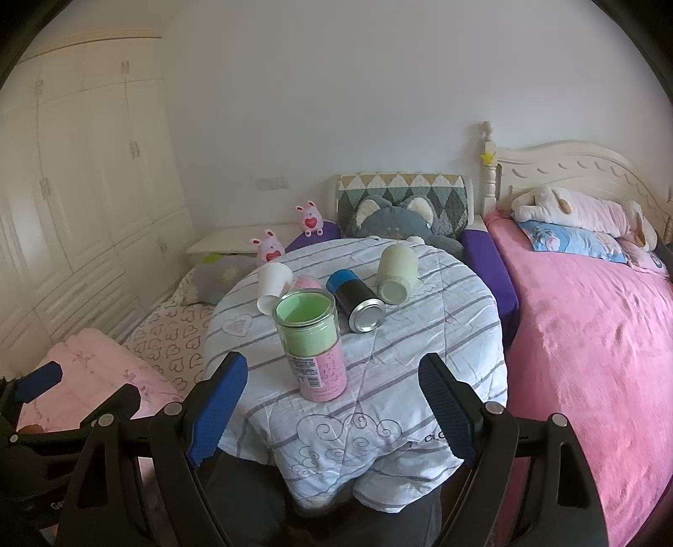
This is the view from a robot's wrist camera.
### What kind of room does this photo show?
A bedroom

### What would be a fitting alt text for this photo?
Robot grippers reach towards several cups on a cloth-covered round table.

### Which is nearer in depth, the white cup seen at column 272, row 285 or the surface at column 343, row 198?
Going with the white cup seen at column 272, row 285.

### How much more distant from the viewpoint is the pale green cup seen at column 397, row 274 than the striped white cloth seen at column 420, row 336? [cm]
The gap is 5.7 cm.

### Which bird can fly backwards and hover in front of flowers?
The hummingbird

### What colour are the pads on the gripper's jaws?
Blue

